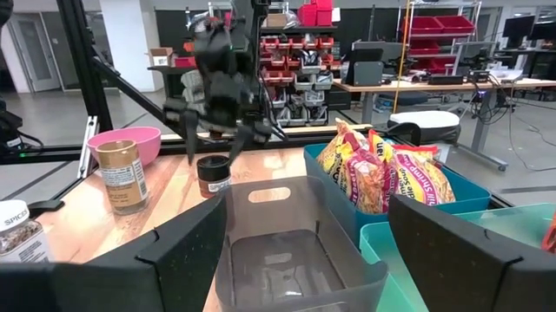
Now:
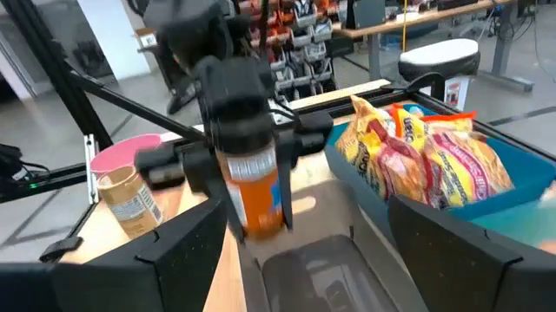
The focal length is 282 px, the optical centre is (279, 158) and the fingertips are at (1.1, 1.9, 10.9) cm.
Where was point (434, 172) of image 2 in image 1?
[392, 176]
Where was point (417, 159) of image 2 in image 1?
[379, 164]
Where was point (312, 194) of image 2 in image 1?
[288, 185]
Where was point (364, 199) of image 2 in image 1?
[333, 201]
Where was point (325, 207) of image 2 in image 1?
[297, 200]
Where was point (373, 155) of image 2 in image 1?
[345, 160]
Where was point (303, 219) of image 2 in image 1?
[276, 207]
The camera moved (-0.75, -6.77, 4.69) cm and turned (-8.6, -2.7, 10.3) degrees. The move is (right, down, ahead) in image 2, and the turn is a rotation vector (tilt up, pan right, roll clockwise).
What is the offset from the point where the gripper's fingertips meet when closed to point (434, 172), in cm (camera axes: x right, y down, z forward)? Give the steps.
Same point in image 1: (392, 176)
Lens distortion: small
Corrected for the turn = (392, 176) rotated by (8.6, 2.7, -10.3) degrees = (406, 111)
Shift in y = 111 − 172 = -61 px
Pixels from centre = 111 − 158 = -47 px
Depth = (focal length × move down − pixels from centre × move ahead) ÷ shift = (282 × (-6.77) − (-47) × 4.69) ÷ (-61) = (-1909.14 − (-220.43)) ÷ (-61) = -1688.71 ÷ (-61) = 27.7 cm
Right of the camera ≈ 15.4 cm
Down from the camera ≈ 1.4 cm
Offset = (right, down, depth) − fingertips = (15.4, 1.4, 27.7) − (1.1, 1.9, 10.9) = (14.3, -0.5, 16.8) cm
Between the fingers? no
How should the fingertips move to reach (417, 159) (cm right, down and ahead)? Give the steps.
Same point in image 1: (379, 164)
Lens distortion: small
Corrected for the turn = (379, 164) rotated by (8.6, 2.7, -10.3) degrees = (391, 102)
Shift in y = 102 − 159 = -57 px
Pixels from centre = 102 − 158 = -56 px
Depth = (focal length × move down − pixels from centre × move ahead) ÷ shift = (282 × (-6.77) − (-56) × 4.69) ÷ (-57) = (-1909.14 − (-262.64)) ÷ (-57) = -1646.5 ÷ (-57) = 28.9 cm
Right of the camera = (x − centre x) × depth ÷ focal length = (417 − 279) × 28.9 ÷ 282 = 14.1 cm
Down from the camera = (y − centre y) × depth ÷ focal length = (159 − 158) × 28.9 ÷ 282 = 0.1 cm
Offset = (right, down, depth) − fingertips = (14.1, 0.1, 28.9) − (1.1, 1.9, 10.9) = (13.0, -1.8, 18.0) cm
Between the fingers? no
